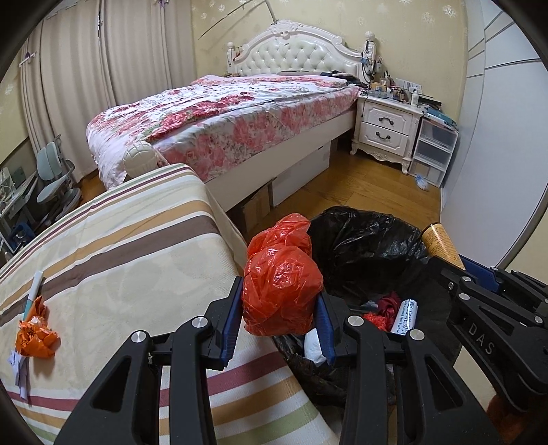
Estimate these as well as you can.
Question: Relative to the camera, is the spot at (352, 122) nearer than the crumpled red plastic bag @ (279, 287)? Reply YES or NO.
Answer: NO.

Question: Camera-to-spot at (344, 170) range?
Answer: 149.9 cm.

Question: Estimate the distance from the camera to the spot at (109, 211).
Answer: 23.1 cm.

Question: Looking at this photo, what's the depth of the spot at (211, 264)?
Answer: 16.8 cm.

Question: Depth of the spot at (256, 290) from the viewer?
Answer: 9.6 cm.

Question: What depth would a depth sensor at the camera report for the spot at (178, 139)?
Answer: 51.8 cm.

